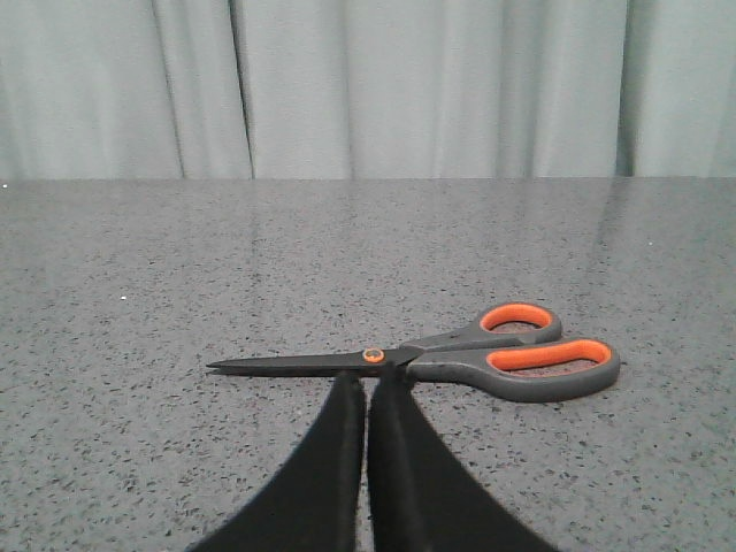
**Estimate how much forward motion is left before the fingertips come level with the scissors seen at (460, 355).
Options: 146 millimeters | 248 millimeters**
146 millimeters

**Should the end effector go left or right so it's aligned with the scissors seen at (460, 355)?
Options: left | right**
right

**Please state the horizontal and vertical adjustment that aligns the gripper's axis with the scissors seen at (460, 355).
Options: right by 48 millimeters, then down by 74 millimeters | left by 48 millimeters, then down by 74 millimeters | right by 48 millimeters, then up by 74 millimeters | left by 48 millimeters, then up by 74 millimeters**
right by 48 millimeters, then down by 74 millimeters

